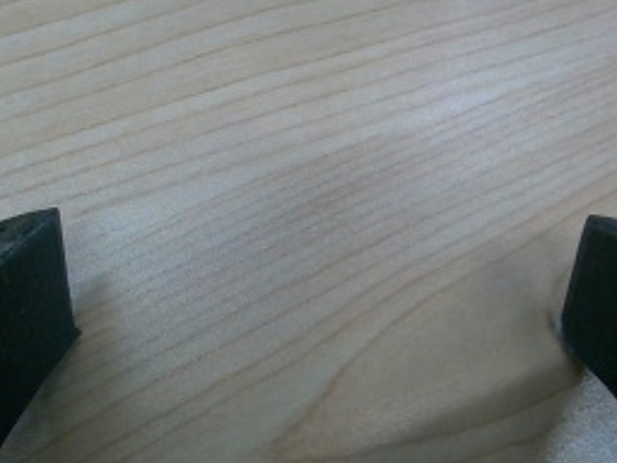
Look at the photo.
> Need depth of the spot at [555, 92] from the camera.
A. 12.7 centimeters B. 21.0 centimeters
A
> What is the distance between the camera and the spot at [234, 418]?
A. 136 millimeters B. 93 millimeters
B
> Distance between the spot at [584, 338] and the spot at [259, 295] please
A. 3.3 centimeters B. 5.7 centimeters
B
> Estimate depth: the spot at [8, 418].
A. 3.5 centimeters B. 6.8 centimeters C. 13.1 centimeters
B
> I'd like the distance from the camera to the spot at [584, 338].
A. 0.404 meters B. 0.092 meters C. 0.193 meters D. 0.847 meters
B
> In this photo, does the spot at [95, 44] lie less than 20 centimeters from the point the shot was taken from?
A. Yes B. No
A
